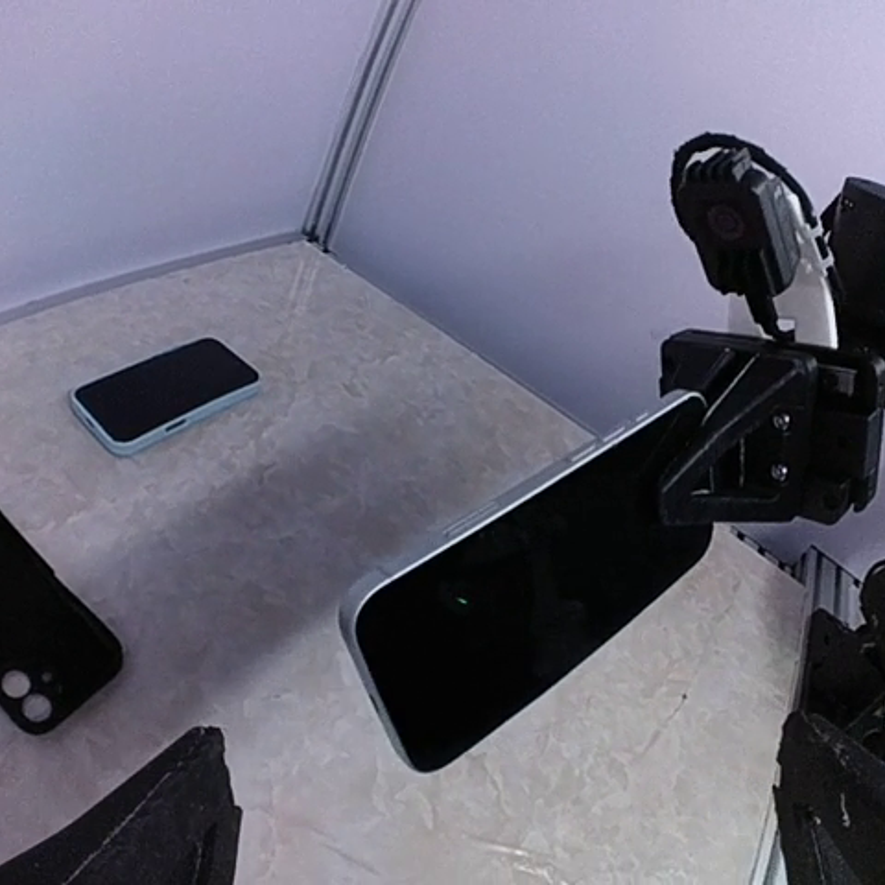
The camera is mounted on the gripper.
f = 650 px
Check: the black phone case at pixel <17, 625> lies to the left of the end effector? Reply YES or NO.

YES

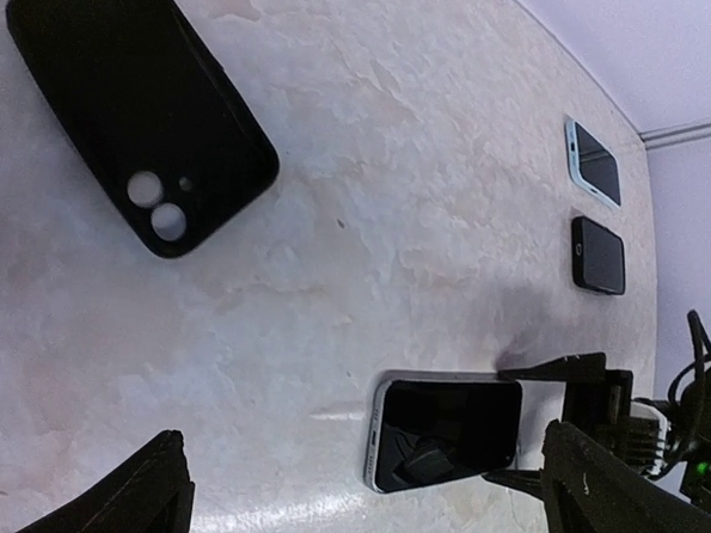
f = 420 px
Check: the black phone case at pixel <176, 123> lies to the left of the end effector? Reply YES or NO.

YES

